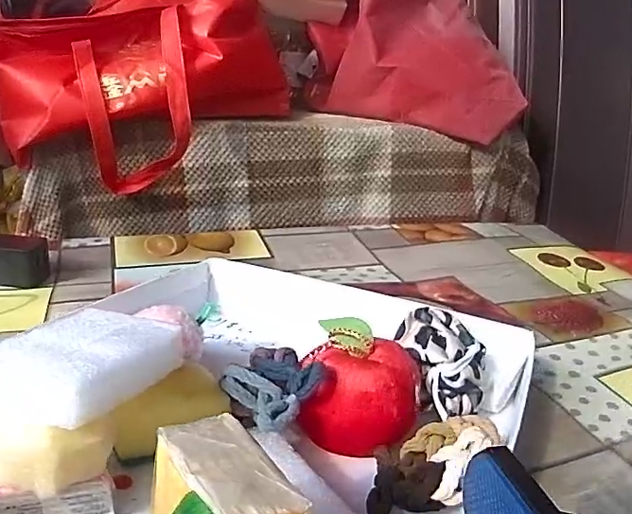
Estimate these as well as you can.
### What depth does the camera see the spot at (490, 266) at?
I'd estimate 59.6 centimetres.

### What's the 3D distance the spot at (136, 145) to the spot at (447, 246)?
My estimate is 39.4 centimetres.

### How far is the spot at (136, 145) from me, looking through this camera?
It's 69.6 centimetres away.

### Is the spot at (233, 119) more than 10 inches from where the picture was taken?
yes

